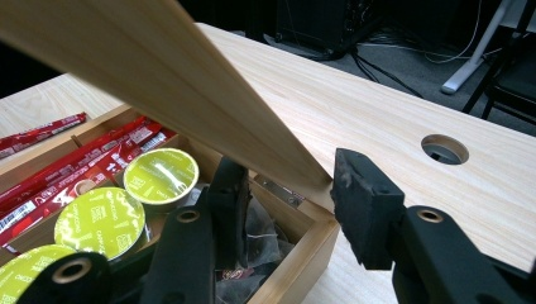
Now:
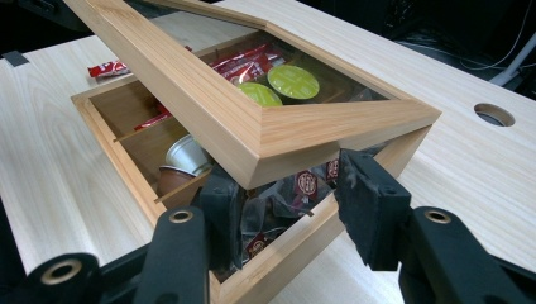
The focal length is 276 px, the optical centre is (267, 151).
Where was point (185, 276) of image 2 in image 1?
on the gripper
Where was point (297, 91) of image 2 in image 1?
[163, 191]
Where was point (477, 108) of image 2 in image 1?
[425, 140]
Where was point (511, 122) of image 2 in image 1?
[465, 155]
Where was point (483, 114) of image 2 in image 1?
[434, 148]
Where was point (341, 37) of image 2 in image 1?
[271, 69]
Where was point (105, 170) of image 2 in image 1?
out of view
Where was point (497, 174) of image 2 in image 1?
hidden
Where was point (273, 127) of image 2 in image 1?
out of view
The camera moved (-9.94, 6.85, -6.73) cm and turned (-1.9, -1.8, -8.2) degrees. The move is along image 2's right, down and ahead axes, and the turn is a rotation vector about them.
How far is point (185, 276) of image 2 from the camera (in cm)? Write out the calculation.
In image 1: it moves with the camera, so can't triangulate
Depth by eye ≈ 5.0 cm
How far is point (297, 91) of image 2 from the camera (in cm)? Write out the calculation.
In image 1: (163, 191)
Lens distortion: small
Corrected for the turn = (163, 191) rotated by (1.9, 1.8, 8.2) degrees = (169, 167)
Shift in x = 169 - 297 = -128 px
Pixels from centre = 169 - 267 = -98 px
Depth = (focal length × move right - pixels from centre × move ahead) / shift = (276 × (-9.94) - (-98) × (-6.73)) / (-128) = (-2743.44 - 659.54) / (-128) = -3402.98 / (-128) = 26.6 cm
